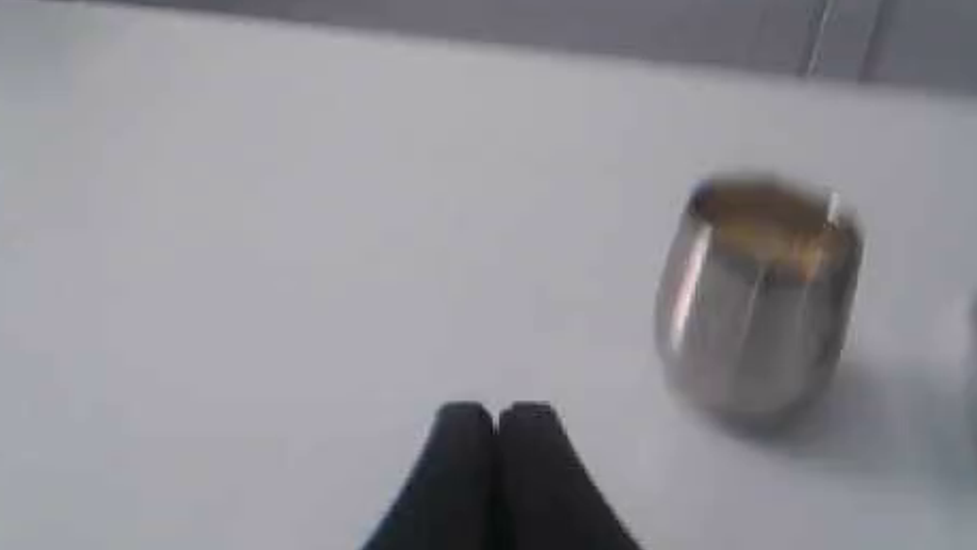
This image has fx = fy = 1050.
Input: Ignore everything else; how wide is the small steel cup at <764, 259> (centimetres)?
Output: 7.1
